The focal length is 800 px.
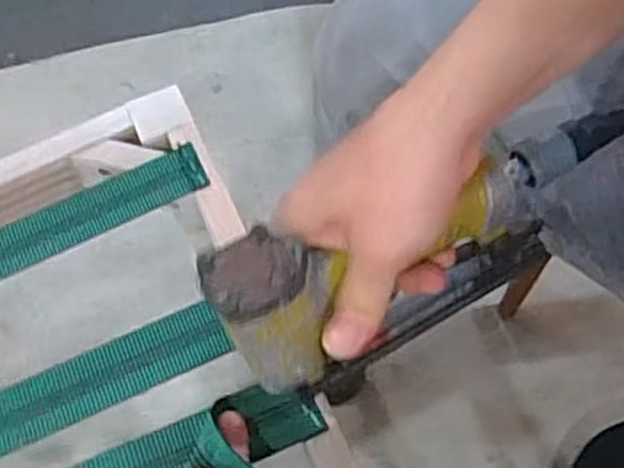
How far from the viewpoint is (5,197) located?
641 mm

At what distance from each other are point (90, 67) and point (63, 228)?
0.751m

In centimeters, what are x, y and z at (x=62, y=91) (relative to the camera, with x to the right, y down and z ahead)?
(-39.9, -22.7, 128.4)

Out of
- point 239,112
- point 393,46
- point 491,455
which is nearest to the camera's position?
point 393,46

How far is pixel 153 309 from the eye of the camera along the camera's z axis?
42.54 inches

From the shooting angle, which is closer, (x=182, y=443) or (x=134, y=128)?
(x=182, y=443)

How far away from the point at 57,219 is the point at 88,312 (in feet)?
1.580

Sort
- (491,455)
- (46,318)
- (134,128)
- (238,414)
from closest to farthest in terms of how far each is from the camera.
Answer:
(238,414) < (134,128) < (491,455) < (46,318)

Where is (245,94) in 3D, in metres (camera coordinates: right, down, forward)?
(-0.102, -0.215, 1.228)

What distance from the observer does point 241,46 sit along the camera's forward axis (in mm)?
1306

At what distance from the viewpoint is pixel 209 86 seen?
48.82 inches

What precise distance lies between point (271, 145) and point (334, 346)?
80.8cm

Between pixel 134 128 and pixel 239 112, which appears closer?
pixel 134 128

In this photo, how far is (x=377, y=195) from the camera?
37.7 centimetres

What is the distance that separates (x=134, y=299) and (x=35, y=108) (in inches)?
15.88

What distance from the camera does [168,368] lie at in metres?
0.528

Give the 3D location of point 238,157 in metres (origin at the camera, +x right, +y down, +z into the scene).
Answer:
(-0.109, -0.113, 1.177)

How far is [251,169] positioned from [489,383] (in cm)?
46.1

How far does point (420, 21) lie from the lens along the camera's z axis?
1.882 feet

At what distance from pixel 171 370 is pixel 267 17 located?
88.5cm

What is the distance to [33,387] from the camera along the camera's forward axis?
0.534 meters

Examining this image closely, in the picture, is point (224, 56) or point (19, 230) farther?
point (224, 56)

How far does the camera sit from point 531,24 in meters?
0.357
